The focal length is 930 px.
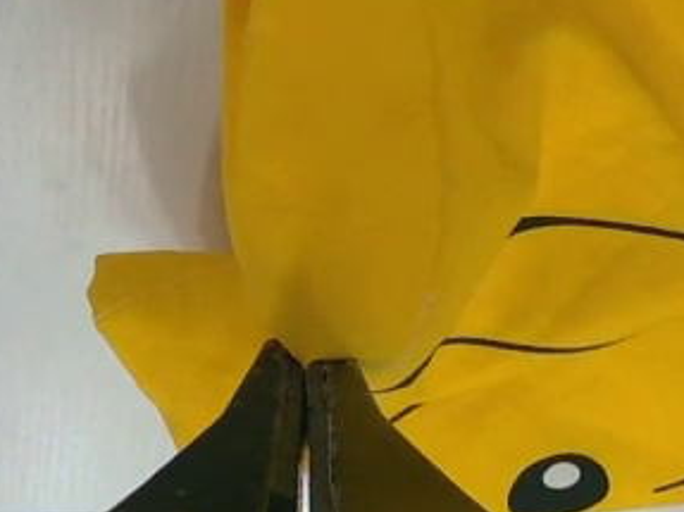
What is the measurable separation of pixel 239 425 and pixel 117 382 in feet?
0.53

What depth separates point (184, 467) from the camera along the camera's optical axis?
0.09 meters

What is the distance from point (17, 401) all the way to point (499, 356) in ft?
0.43

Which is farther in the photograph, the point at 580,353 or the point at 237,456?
the point at 580,353

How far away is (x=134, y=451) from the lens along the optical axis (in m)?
0.27

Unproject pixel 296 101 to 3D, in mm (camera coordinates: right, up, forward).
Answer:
(-10, 33, 197)

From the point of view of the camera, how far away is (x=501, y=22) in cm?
20.1

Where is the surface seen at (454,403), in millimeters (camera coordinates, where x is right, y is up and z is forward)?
(30, -40, 253)

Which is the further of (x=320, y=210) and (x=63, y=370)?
(x=63, y=370)

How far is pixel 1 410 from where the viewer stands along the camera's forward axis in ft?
0.84

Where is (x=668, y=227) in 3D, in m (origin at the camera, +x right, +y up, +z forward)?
(0.081, 0.007, 0.235)

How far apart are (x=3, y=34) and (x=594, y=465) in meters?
0.20

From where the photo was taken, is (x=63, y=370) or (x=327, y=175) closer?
(x=327, y=175)

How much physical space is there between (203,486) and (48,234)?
6.22 inches

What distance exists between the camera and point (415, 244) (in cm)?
21.3

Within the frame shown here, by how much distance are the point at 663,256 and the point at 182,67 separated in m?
0.13

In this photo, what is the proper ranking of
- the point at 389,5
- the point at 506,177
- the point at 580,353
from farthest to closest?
1. the point at 580,353
2. the point at 506,177
3. the point at 389,5

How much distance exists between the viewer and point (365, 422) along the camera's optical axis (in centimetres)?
10.5

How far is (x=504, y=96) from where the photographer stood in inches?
8.19

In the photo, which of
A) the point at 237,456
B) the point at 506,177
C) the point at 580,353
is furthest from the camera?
the point at 580,353

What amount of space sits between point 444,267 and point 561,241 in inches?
1.31

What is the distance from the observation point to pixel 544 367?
252 millimetres

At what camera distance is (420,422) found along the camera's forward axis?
25.4 cm
